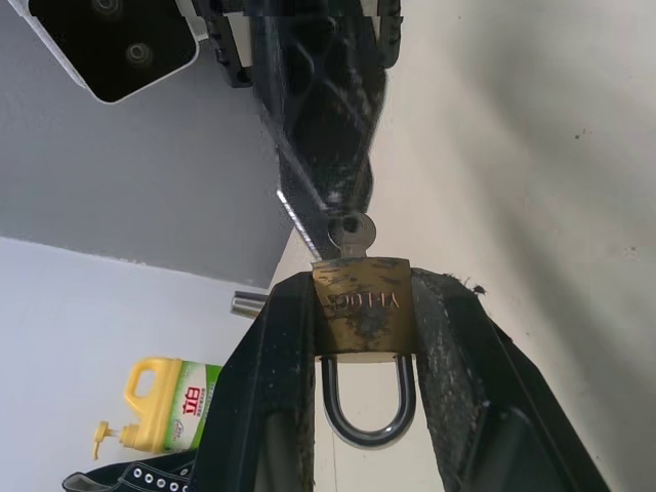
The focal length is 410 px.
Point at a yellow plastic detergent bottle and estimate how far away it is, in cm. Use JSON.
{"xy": [171, 414], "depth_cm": 51.9}
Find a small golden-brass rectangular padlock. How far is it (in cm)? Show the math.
Position in the image: (365, 292)
Opposite edges: (363, 257), (366, 351)
Span in the image = sqrt((366 - 363)^2 + (351 - 257)^2) = 94 px
True span ≈ 2.1 cm
Depth = focal length * true span / span in the image = 410 * 2.1 / 94 = 9.2 cm
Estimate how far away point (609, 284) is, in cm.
13.3
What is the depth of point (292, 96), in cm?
9.0
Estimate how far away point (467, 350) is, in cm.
6.5
